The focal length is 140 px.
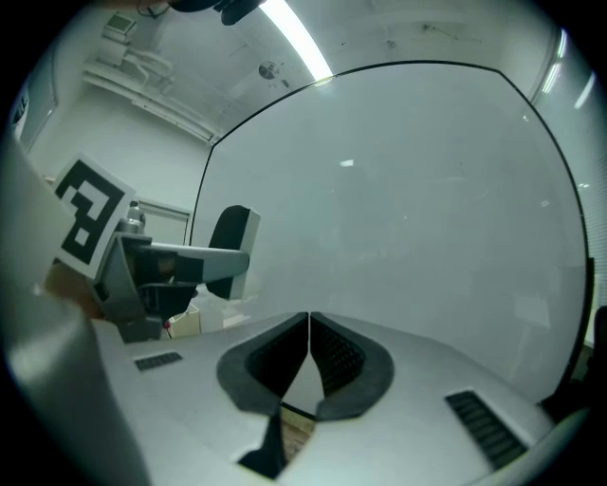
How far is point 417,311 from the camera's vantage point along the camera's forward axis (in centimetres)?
15.0

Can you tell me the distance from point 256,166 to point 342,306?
371 millimetres

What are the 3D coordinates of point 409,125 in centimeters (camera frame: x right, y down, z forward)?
(18.1, -20.3, 17.7)

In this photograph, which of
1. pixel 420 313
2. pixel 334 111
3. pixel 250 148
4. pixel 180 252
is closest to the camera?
pixel 180 252

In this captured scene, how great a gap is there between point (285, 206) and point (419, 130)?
0.928 ft

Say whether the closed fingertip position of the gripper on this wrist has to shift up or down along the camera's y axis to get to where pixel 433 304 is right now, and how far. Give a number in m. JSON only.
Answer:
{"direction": "down", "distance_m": 0.029}

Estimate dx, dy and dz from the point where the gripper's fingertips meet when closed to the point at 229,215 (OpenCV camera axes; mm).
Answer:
(-83, -83, 51)

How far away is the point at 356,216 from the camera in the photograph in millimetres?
207

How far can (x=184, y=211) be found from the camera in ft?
5.132

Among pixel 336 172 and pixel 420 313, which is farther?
pixel 336 172

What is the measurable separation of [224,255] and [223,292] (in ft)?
0.156

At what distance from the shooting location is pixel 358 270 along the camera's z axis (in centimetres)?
19.6

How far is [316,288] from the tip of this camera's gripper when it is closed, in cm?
11.9

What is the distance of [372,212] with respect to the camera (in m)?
0.197

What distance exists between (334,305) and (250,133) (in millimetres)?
541

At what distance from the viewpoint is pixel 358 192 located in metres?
0.210

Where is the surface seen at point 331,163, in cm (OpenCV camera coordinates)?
(4.6, -14.0, 23.9)

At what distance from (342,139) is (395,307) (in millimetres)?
296

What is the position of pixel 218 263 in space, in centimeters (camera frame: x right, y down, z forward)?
(-8.0, 2.0, 11.9)

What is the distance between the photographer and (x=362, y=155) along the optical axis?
21.3 centimetres

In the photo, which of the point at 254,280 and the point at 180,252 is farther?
the point at 254,280

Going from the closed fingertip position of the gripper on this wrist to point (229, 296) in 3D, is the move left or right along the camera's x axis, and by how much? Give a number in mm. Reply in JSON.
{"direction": "left", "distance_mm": 75}

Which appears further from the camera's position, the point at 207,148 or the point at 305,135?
the point at 207,148

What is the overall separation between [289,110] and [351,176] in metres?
0.308

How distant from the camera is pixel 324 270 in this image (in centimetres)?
21.9

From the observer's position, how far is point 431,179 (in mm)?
160

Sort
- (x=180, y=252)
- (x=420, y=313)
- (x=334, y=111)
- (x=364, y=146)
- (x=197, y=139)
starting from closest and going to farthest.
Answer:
(x=180, y=252) < (x=420, y=313) < (x=364, y=146) < (x=334, y=111) < (x=197, y=139)
